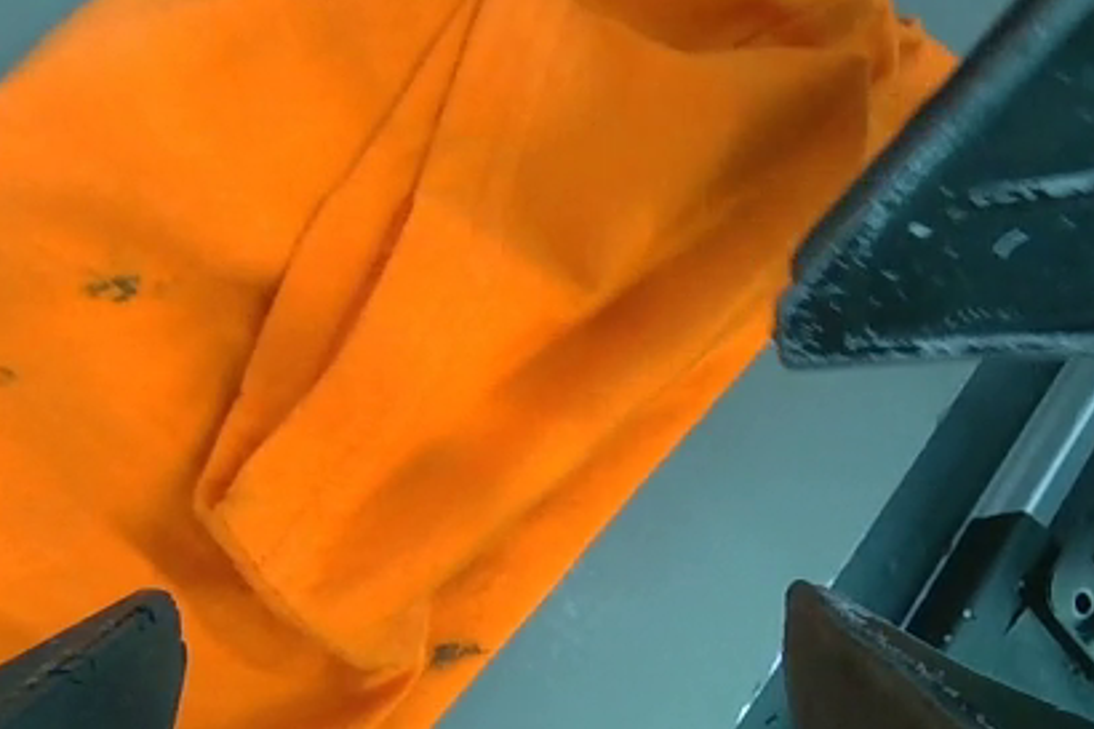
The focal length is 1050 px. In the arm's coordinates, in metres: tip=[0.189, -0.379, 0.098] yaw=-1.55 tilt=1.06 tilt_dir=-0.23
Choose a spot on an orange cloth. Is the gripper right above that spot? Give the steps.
Orange cloth: at (305, 303)
Going straight down, the gripper lands at: (363, 616)
Error right in the image ~ -0.012 m
Error up in the image ~ 0.062 m
Image right, in the arm's axes = (cos(yaw), sin(yaw)) = (cos(-1.55), sin(-1.55)) = (0.021, -1.000)
Image up, in the arm's axes = (-sin(yaw), cos(yaw)) = (1.000, 0.021)
Move = error right * image right + error up * image up = -0.012 * (0.021, -1.000) + 0.062 * (1.000, 0.021) = (0.062, 0.013) m
Target = tip + move = (0.189, -0.379) + (0.062, 0.013) = (0.251, -0.366) m
Distance to move = sqrt(0.062**2 + 0.013**2) = 0.063 m
Lined up (within 0.02 m)? 0.063 >= 0.02, so no
